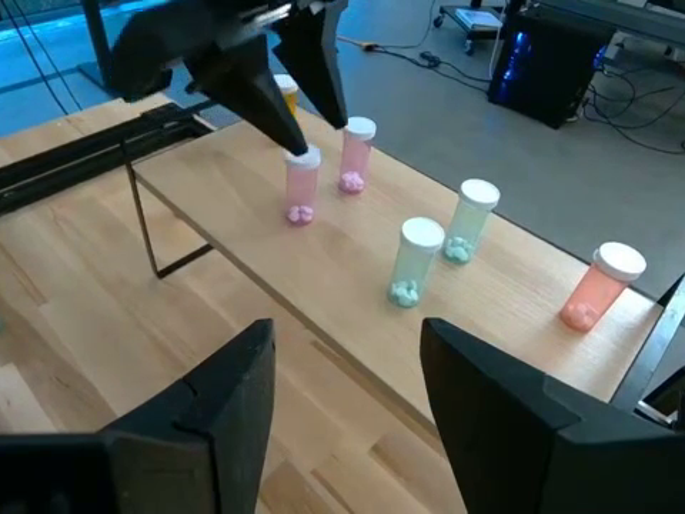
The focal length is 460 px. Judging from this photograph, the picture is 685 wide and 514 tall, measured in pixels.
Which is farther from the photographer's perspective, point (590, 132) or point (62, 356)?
point (590, 132)

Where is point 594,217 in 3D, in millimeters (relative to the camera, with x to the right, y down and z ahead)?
(1083, -170, 2062)

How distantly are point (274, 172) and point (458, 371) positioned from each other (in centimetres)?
36.1

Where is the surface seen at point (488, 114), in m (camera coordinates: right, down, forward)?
(0.816, -0.799, 2.651)

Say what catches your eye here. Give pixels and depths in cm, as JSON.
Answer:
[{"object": "pink bottle", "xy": [303, 187], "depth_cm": 35.5}, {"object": "red-orange bottle", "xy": [598, 287], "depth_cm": 30.2}]

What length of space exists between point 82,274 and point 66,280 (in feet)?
0.056

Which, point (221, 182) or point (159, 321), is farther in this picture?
point (159, 321)

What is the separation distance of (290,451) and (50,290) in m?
0.317

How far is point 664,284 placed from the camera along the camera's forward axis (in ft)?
5.953

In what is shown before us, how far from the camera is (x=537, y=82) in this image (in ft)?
8.437

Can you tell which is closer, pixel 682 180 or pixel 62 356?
pixel 62 356

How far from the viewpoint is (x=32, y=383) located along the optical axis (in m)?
0.407

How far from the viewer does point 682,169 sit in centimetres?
241.6

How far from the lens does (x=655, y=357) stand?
0.277m

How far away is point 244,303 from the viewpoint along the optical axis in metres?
0.501

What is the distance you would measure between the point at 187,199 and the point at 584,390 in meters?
0.322

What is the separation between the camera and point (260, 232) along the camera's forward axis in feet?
1.193

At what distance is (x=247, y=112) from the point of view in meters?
0.314
